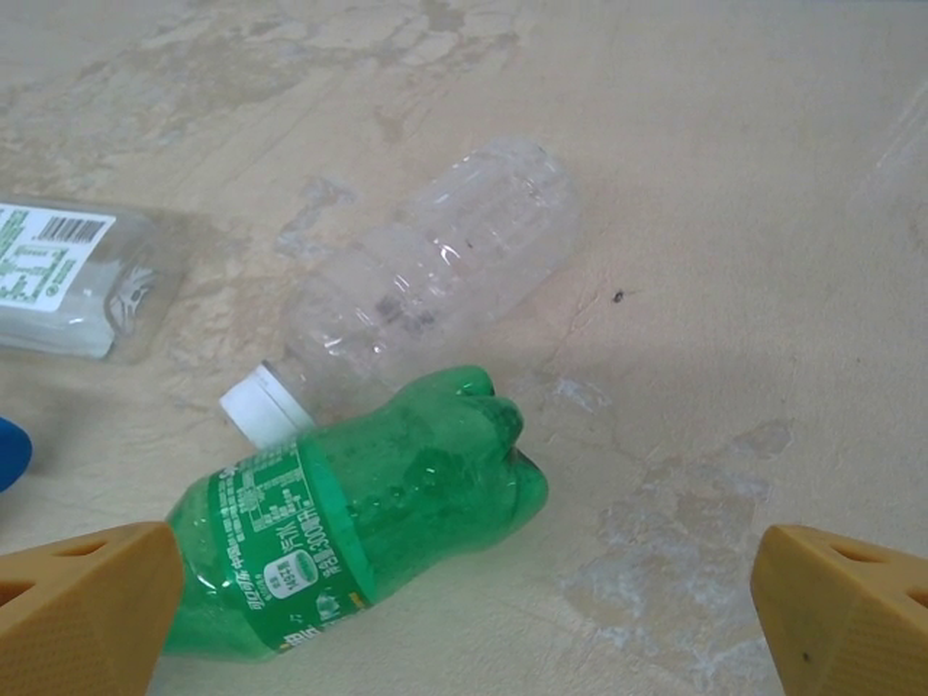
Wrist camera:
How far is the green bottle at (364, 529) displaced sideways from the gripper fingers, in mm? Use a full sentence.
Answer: The horizontal offset in the image from the tool tip to the green bottle at (364, 529) is 29mm left.
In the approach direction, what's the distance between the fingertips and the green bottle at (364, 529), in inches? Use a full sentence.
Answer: Measured along the approach axis, the fingertips are short of the green bottle at (364, 529) by 2.2in.
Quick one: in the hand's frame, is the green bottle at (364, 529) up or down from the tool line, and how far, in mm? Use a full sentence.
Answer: The up/down offset of the green bottle at (364, 529) from the tool axis, in gripper coordinates, is 51mm down.
